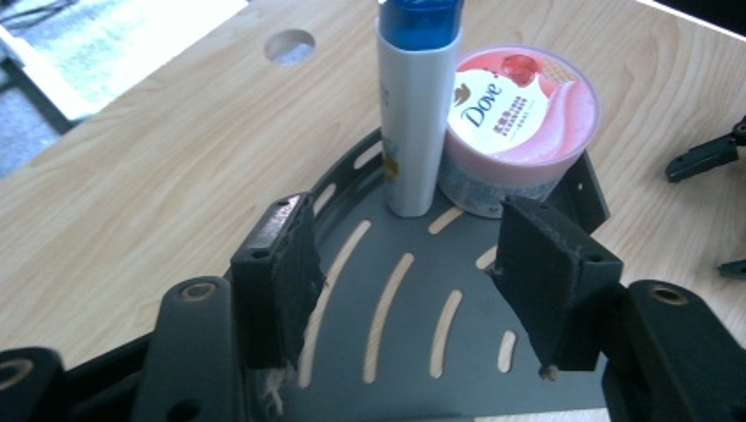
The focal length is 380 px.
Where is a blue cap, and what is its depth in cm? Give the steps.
Location: (417, 21)
Endpoints: (379, 25), (458, 25)
Size in the image = 458 − 379 = 79 px
Real size ≈ 3.0 cm
Distance = focal length × real size / size in the image = 380 × 3.0 / 79 = 14.4 cm
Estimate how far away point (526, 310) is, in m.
0.09
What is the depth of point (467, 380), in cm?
22.8
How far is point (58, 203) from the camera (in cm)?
30.5
